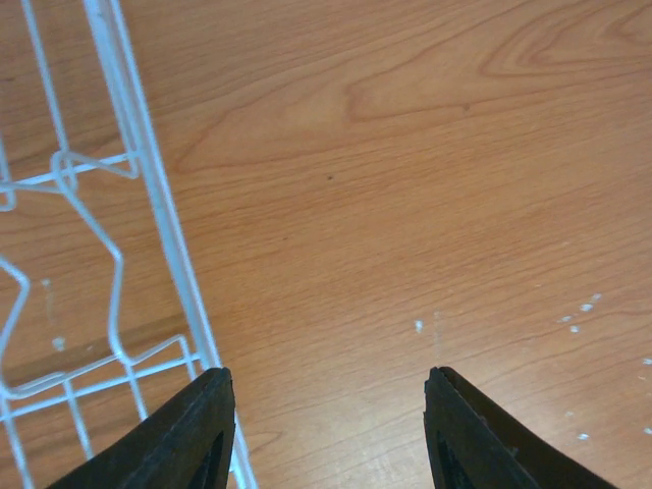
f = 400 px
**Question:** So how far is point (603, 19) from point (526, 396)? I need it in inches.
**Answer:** Approx. 10.0 inches

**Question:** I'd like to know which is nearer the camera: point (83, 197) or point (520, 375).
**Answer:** Point (83, 197)

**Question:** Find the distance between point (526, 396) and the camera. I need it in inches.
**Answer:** Approx. 10.0 inches

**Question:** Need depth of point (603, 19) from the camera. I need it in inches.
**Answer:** Approx. 10.3 inches

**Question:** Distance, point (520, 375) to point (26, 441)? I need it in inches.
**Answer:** Approx. 11.5 inches

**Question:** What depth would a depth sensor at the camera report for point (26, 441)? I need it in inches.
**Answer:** Approx. 8.5 inches

